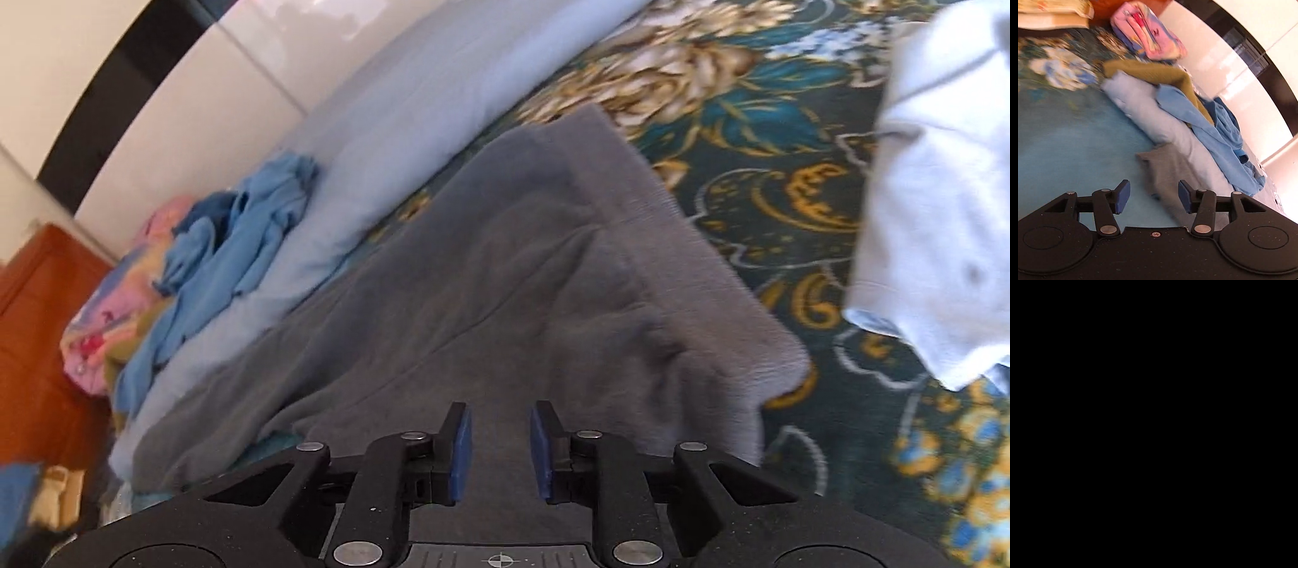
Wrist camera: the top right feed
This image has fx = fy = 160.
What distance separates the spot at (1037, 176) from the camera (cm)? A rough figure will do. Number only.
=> 16
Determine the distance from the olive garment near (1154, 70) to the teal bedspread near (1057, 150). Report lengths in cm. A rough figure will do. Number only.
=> 33
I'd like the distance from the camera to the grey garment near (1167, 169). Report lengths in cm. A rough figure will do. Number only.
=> 29
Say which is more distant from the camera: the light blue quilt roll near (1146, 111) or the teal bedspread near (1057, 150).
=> light blue quilt roll
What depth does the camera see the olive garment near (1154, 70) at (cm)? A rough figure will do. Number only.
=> 43
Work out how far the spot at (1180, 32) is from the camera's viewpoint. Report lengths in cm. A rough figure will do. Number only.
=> 137
